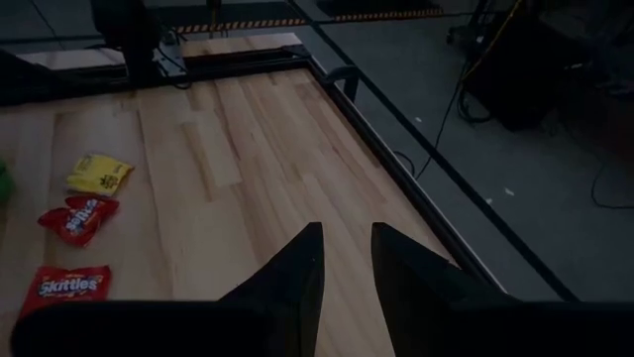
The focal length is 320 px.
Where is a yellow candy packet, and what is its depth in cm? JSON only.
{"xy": [100, 173], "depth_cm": 48.7}
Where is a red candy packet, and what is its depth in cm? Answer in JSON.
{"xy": [75, 221], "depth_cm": 42.7}
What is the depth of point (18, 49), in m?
2.172
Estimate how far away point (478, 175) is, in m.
1.887
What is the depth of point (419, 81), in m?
2.514
